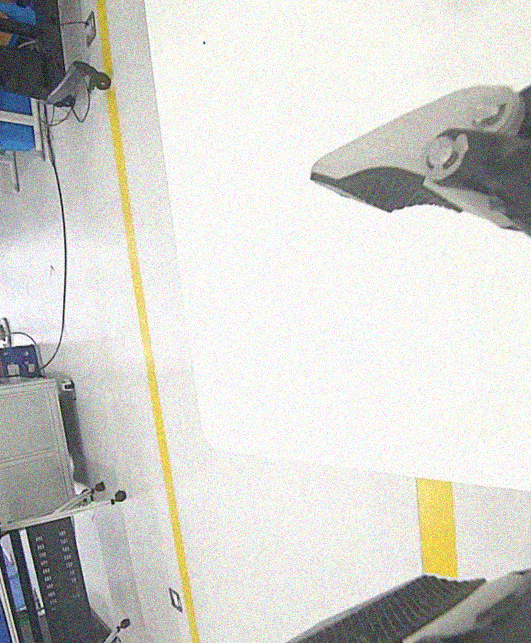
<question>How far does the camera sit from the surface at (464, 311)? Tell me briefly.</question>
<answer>Maybe 28.9 centimeters.</answer>
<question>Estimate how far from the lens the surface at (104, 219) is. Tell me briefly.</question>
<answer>About 239.2 centimeters from the camera.</answer>
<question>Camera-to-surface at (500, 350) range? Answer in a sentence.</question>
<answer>The surface at (500, 350) sits about 27.2 centimeters away.</answer>
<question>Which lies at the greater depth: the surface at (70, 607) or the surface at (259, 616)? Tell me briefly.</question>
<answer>the surface at (70, 607)</answer>
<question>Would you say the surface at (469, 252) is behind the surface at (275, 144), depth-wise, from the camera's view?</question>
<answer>No</answer>
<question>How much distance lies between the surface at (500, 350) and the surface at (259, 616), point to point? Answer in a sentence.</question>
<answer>I get 181.5 centimeters.</answer>
